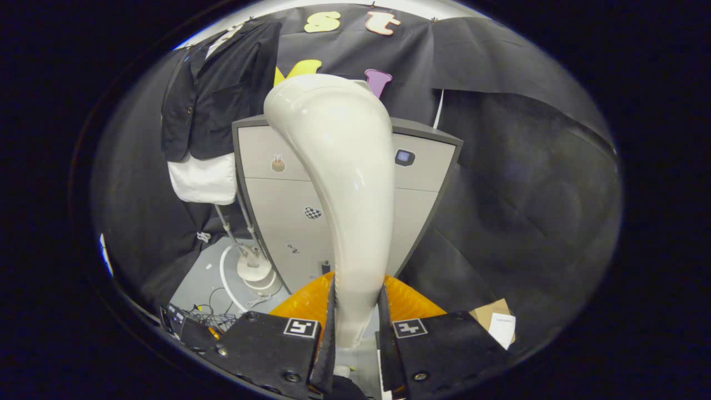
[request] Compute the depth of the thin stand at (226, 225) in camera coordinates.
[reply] ~67.3 cm
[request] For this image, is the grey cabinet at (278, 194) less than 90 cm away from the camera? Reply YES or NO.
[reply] YES
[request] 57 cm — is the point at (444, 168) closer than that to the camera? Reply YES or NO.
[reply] YES
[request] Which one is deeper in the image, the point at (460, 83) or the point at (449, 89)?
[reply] the point at (449, 89)
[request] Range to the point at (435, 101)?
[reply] ~75.8 cm
